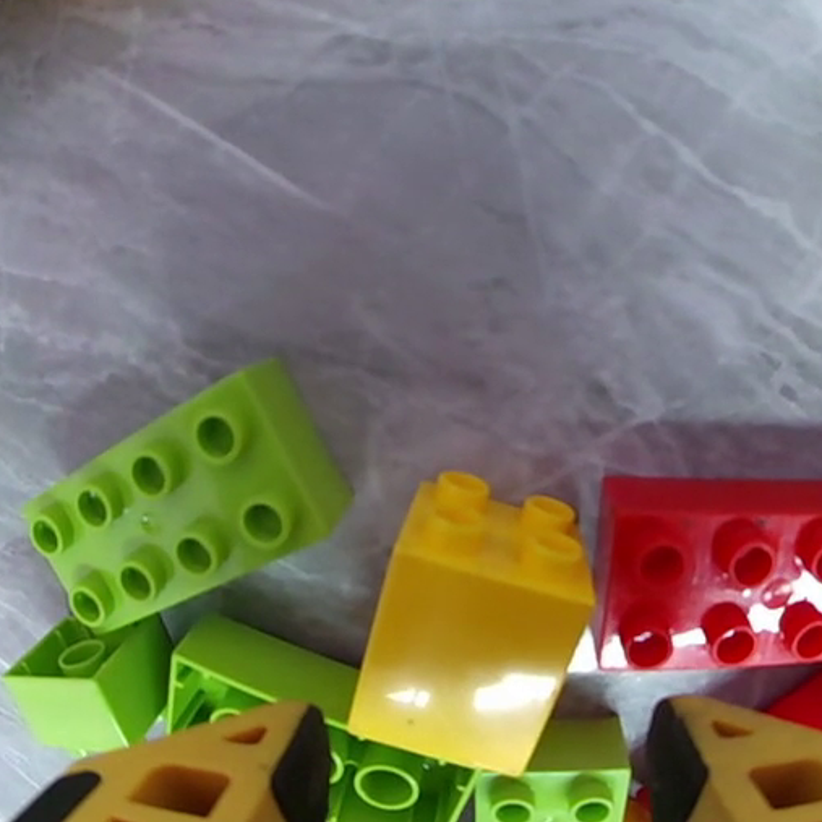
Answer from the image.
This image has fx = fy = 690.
[request] A sideways reach starts at the red brick at (762, 566) and ends at the yellow brick at (472, 621). Which image direction is that, left or right?
[reply] left
[request] After swapping the positions of the red brick at (762, 566) and the yellow brick at (472, 621) in an editor, which side of the red brick at (762, 566) is the yellow brick at (472, 621) on, right or left?
[reply] right
